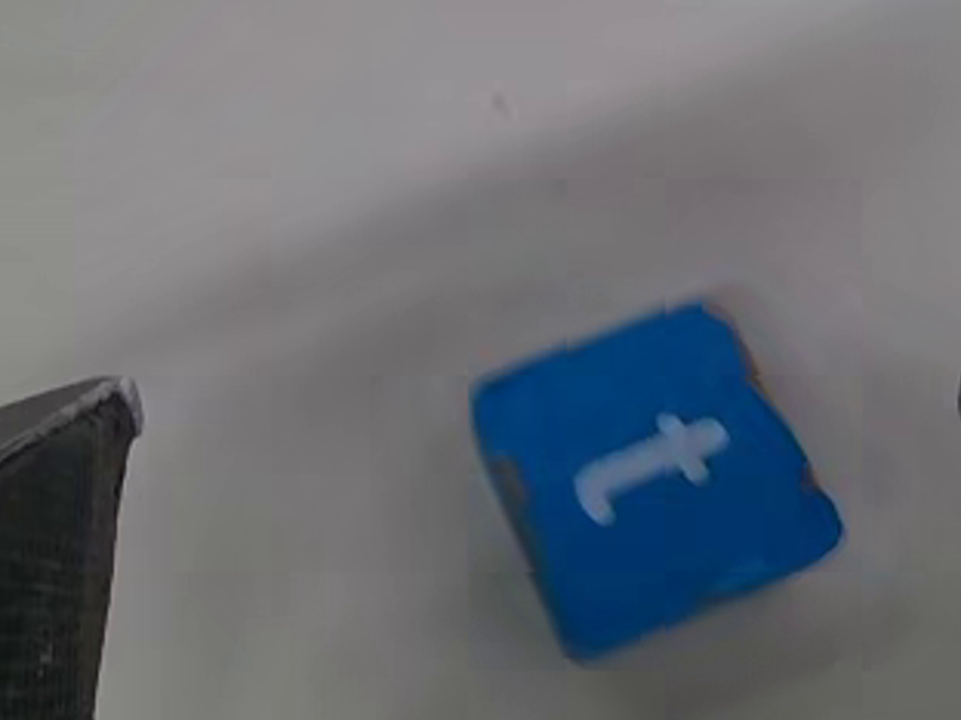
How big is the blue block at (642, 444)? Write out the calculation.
Physical size ≈ 2.8 cm
Edges: (597, 339), (710, 602)
Size in the image = √((710 - 597)² + (602 - 339)²) = 286 px
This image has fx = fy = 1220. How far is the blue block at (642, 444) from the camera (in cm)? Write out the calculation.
Distance = focal length × physical size / size in the image = 1220 × 2.8 / 286 = 11.9 cm
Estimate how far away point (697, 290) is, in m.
0.135
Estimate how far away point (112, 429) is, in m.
0.095
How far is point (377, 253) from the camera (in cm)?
13.6
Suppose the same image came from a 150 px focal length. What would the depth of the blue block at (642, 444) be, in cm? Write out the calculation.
Distance = focal length × physical size / size in the image = 150 × 2.8 / 286 = 1.5 cm
